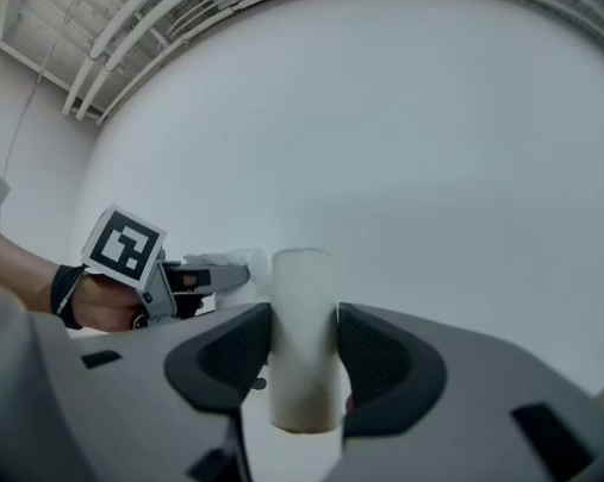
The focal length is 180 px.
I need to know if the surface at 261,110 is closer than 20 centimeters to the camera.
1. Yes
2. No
2.
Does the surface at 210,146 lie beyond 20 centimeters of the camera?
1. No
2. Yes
2.
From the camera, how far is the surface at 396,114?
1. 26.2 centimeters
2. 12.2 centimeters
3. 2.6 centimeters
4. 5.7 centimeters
1.
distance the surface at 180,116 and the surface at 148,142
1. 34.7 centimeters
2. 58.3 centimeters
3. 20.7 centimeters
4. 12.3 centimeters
3.
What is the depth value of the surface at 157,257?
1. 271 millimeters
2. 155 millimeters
2.
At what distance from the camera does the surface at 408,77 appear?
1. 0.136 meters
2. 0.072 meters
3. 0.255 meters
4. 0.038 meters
3.
